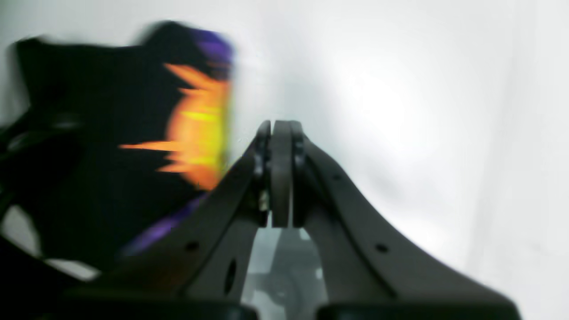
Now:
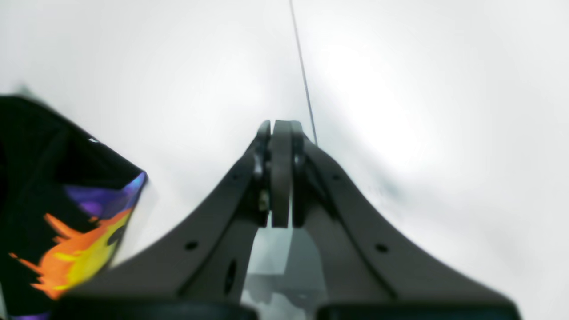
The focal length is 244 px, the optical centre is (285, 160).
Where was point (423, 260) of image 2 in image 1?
on the gripper
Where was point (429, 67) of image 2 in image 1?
out of view
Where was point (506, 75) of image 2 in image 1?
out of view
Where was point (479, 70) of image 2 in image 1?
out of view
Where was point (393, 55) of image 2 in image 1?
out of view
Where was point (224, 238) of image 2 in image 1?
on the gripper
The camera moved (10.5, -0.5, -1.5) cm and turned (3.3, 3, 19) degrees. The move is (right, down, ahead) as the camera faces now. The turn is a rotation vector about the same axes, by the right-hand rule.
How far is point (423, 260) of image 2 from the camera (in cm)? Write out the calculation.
Same point in image 1: it moves with the camera, so can't triangulate
Depth by eye ≈ 5.5 cm
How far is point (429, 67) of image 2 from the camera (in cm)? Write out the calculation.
Same point in image 1: out of view, so can't triangulate
Depth by eye ≈ 15.4 cm
